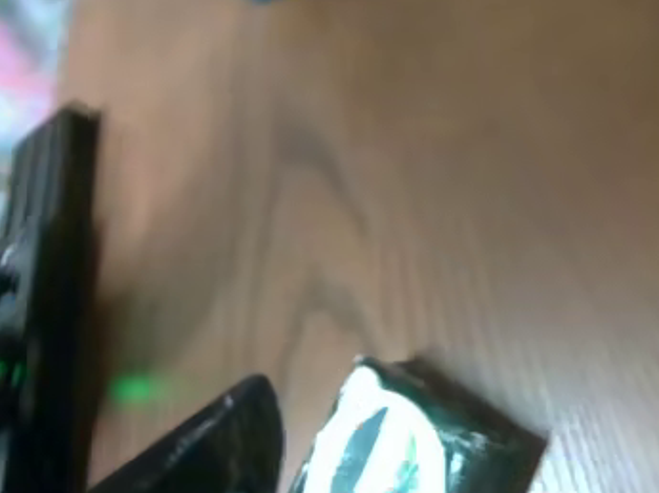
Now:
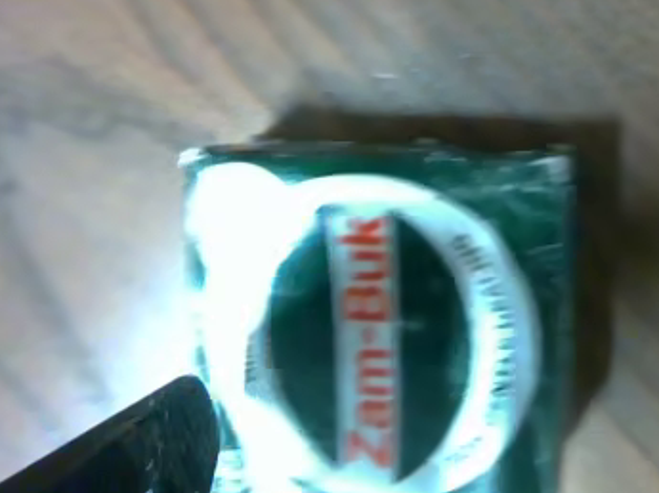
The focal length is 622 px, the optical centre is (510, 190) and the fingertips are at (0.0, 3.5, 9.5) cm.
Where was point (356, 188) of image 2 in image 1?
[402, 405]
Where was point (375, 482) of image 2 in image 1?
out of view
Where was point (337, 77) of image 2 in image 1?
[442, 352]
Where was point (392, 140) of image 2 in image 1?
[442, 393]
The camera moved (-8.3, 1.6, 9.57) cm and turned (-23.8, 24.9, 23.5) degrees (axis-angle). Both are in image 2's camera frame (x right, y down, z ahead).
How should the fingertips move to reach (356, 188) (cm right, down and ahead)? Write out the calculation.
Same point in image 1: (402, 405)
Lens distortion: small
With the camera's turn undone = (402, 405) rotated by (23.8, -24.9, -23.5) degrees = (161, 240)
Disparity in x = 161 - 356 = -195 px
Pixels from centre = 161 - 510 = -349 px
Depth = (focal length * move right - pixels from centre * move ahead) / disparity = (622 * (-8.3) - (-349) * 9.57) / (-195) = (-5162.6 - (-3339.93)) / (-195) = -1822.67 / (-195) = 9.3 cm
Right of the camera = (x - centre x) * depth / focal length = (356 - 510) * 9.3 / 622 = -2.3 cm
Down from the camera = (y - centre y) * depth / focal length = (188 - 190) * 9.3 / 622 = 0.0 cm
From the fingertips = (right, down, depth) - fingertips = (-2.3, 0.0, 9.3) - (0.0, 3.5, 9.5) = (-2.3, -3.5, -0.2) cm
Between the fingers? no
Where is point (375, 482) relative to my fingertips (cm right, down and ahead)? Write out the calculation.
Same point in image 1: out of view, so can't triangulate
Depth: about 10.2 cm
Right of the camera = (x - centre x) * depth / focal length = (375 - 510) * 10.2 / 622 = -2.2 cm
Down from the camera = (y - centre y) * depth / focal length = (482 - 190) * 10.2 / 622 = 4.8 cm
From the fingertips = (right, down, depth) - fingertips = (-2.2, 4.8, 10.2) - (0.0, 3.5, 9.5) = (-2.2, 1.3, 0.7) cm
Between the fingers? maybe
